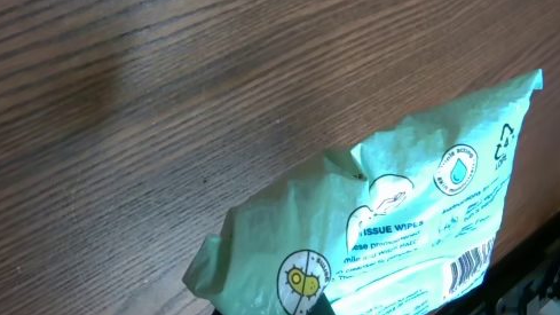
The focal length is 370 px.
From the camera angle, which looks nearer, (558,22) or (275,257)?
(275,257)

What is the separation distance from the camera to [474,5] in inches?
9.67

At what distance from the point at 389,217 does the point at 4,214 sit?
159 mm

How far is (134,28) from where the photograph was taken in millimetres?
157

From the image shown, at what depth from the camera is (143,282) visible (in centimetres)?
19.6

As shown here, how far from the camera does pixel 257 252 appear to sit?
73 millimetres

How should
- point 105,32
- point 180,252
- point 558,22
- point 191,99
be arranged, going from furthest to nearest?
point 558,22 → point 180,252 → point 191,99 → point 105,32

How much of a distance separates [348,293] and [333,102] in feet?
0.460

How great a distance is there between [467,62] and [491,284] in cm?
21.8

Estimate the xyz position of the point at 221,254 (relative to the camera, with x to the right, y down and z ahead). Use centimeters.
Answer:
(-1.2, 2.0, 7.5)

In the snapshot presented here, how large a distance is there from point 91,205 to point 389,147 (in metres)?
0.143

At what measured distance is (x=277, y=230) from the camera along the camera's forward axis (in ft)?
0.249

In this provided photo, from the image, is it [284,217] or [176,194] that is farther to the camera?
[176,194]

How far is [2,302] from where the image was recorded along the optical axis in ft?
0.542

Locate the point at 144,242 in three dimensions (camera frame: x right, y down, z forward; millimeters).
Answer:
(-70, 44, 189)

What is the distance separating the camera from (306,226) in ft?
0.255

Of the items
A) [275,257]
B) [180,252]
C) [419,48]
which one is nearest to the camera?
[275,257]

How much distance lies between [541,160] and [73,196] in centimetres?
38.1

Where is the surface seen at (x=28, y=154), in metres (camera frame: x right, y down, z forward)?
(-0.106, -0.001, 0.153)

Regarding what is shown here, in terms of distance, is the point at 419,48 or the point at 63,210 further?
the point at 419,48

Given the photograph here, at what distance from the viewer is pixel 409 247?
9.9 centimetres

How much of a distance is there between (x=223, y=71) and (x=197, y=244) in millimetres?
95

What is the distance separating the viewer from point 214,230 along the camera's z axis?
20.7 cm
